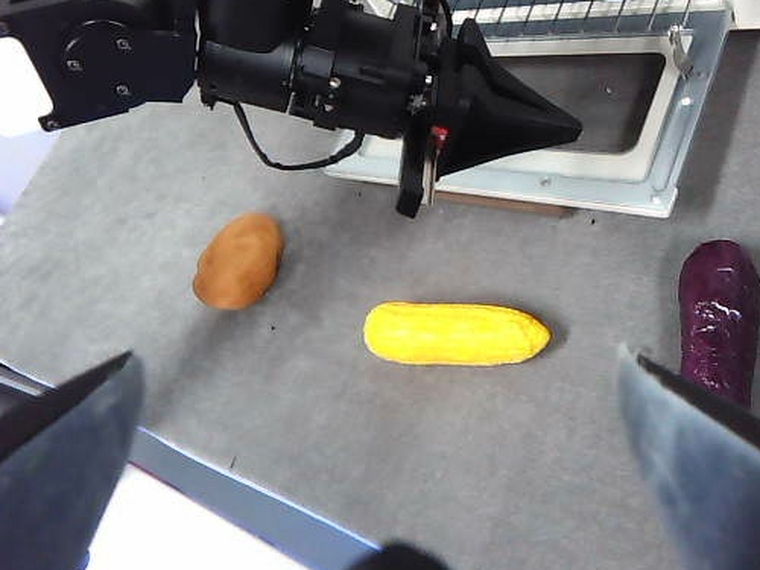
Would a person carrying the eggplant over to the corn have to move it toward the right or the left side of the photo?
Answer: left
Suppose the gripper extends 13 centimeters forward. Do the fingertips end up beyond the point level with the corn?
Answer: nope
